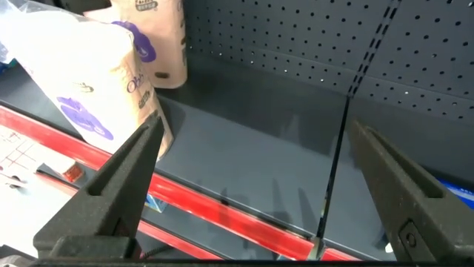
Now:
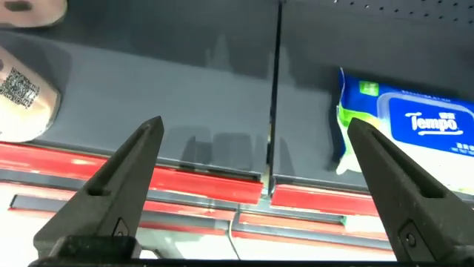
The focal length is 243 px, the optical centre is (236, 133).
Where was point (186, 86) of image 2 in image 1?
[261, 149]
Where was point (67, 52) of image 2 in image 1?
[184, 110]
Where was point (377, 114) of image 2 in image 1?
hidden
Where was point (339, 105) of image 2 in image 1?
hidden
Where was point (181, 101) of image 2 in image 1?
[256, 160]
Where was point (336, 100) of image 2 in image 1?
hidden
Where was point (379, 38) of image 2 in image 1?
[441, 139]
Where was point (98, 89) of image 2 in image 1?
[198, 139]
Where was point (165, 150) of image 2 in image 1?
[237, 195]
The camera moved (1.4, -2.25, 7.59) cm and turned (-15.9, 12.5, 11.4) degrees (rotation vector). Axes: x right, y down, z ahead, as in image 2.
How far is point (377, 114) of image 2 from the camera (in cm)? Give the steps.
In image 1: hidden, so can't triangulate
Depth ≈ 27.1 cm
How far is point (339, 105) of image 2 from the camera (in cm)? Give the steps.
In image 1: hidden, so can't triangulate
Depth ≈ 29.4 cm
